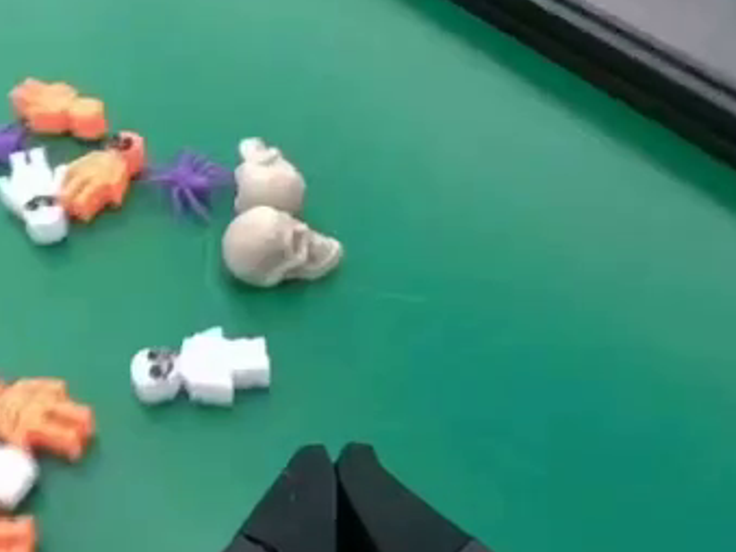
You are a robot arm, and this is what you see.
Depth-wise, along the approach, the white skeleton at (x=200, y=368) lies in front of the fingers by 6 cm.
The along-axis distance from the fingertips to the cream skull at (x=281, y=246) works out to 9 cm.
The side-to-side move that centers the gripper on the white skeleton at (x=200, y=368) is 3 cm left.
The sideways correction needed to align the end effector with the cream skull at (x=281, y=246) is 1 cm left.
